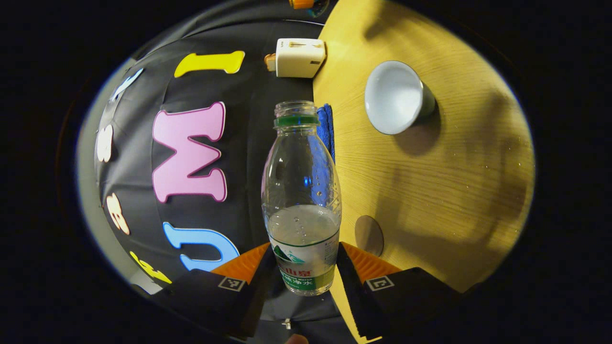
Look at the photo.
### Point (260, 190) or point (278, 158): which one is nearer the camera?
Point (278, 158)

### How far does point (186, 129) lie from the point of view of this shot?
Around 350 millimeters

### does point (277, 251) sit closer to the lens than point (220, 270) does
No

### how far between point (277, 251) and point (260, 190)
Around 390 millimeters

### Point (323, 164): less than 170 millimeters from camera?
Yes

